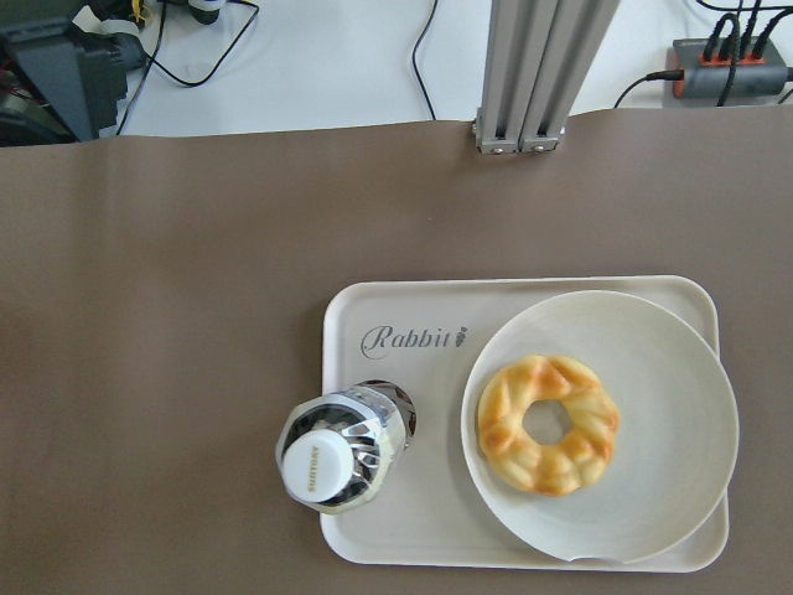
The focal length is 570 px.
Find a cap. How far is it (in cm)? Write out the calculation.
Location: (317, 461)
Endpoints: (291, 492), (343, 439)
Apparent span = √((343 − 291)² + (492 − 439)²) = 74 px
Real span ≈ 3.6 cm
Distance from the camera = focal length × real span ÷ apparent span = 570 × 3.6 ÷ 74 = 27.7 cm
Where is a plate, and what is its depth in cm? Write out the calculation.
Location: (667, 476)
Endpoints: (461, 426), (737, 426)
Apparent span = 737 − 461 = 276 px
Real span ≈ 20.2 cm
Distance from the camera = focal length × real span ÷ apparent span = 570 × 20.2 ÷ 276 = 41.7 cm
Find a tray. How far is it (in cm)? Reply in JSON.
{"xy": [416, 335], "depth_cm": 47.3}
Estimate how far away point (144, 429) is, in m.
0.491
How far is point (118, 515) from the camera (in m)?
0.484
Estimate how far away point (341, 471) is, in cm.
27.3
